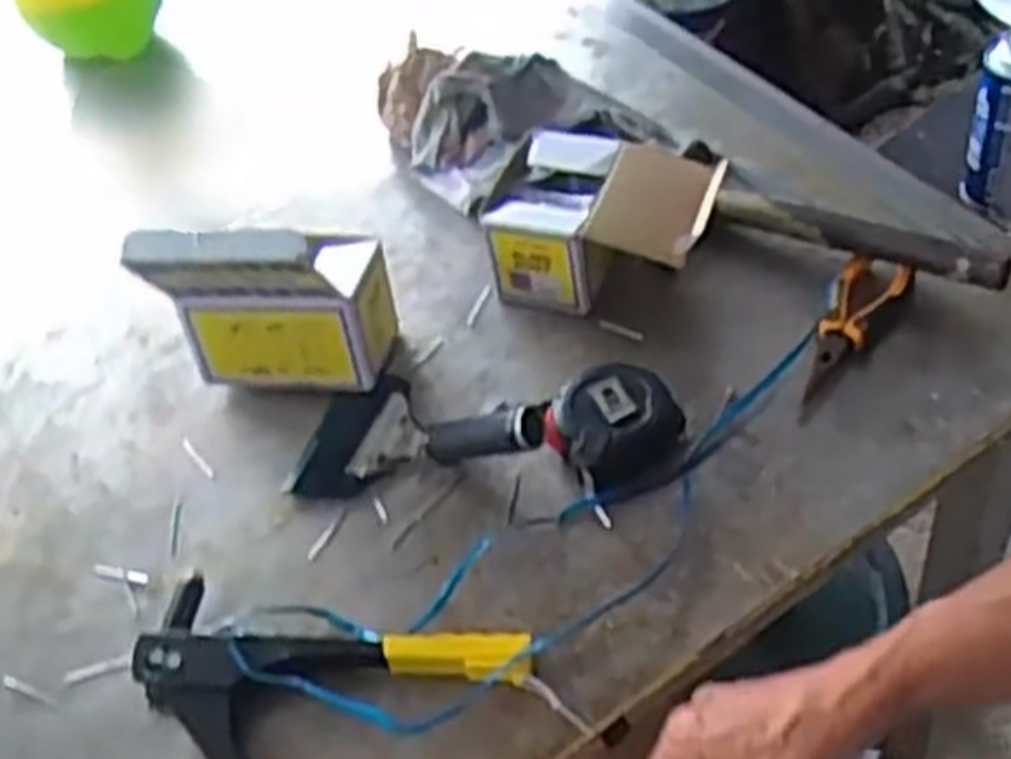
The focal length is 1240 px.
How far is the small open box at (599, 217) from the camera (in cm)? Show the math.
Edge pixels: (479, 216), (711, 216)
Physical span ≈ 17.5 cm
Apparent span = 711 − 479 = 232 px
Depth = focal length × physical span ÷ apparent span = 1240 × 17.5 ÷ 232 = 93.5 cm
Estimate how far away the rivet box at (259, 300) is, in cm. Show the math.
Edge pixels: (121, 264), (389, 276)
Physical span ≈ 18.6 cm
Apparent span = √((389 − 121)² + (276 − 264)²) = 268 px
Depth = focal length × physical span ÷ apparent span = 1240 × 18.6 ÷ 268 = 86.1 cm
